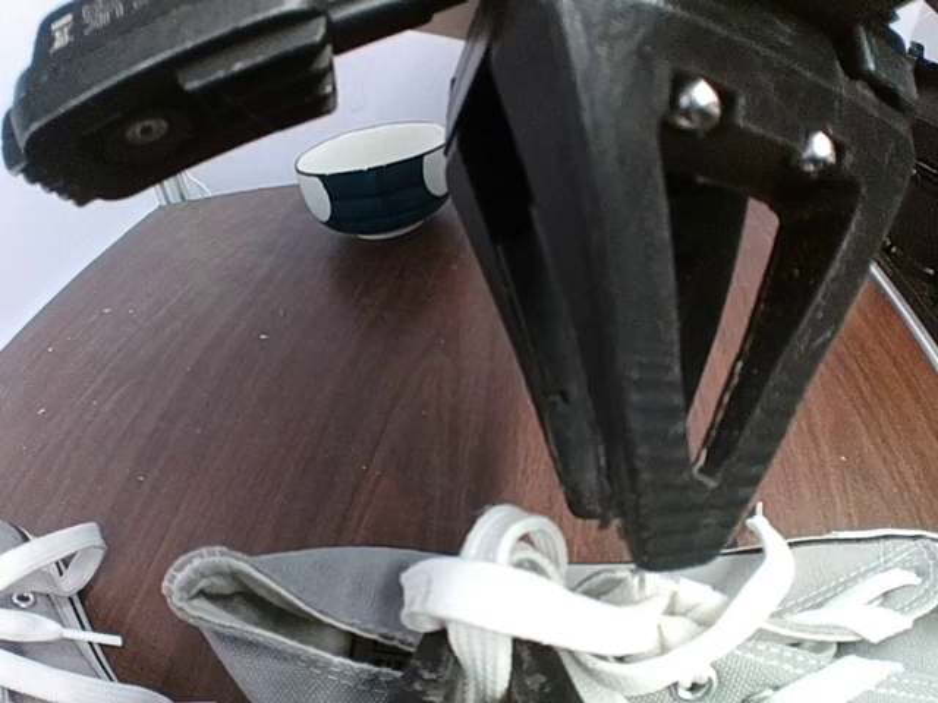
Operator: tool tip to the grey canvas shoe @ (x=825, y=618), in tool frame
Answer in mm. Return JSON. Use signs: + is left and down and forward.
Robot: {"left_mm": -81, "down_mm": 4, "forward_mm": -8}
